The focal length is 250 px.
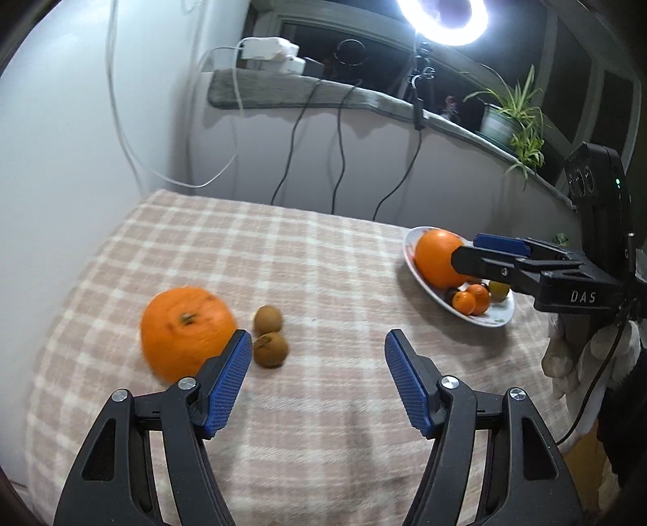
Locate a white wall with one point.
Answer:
[60,161]

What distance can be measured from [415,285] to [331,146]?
332 millimetres

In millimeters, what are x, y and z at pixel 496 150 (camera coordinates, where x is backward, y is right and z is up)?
(-443, 434, 289)

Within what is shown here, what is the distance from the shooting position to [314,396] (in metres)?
0.17

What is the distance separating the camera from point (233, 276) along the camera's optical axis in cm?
23.9

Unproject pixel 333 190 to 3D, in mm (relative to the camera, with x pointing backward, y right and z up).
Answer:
(-532, 31, 174)

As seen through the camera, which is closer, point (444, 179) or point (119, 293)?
point (119, 293)

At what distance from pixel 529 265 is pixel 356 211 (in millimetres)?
488

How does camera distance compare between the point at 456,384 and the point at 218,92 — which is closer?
the point at 456,384

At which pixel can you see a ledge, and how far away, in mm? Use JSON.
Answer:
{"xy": [324, 95], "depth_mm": 382}

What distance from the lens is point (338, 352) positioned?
0.20m

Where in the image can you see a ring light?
[440,20]

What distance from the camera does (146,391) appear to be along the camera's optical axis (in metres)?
0.13

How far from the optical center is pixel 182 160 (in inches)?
16.86

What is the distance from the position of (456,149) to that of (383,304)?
1.453ft

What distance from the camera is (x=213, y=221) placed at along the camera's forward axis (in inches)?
11.65

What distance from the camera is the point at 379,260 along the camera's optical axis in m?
0.31

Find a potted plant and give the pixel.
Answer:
(509, 118)

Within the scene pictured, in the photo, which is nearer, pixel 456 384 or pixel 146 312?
pixel 456 384

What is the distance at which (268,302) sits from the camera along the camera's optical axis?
22.5 cm

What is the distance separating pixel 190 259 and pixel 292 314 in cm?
12.7
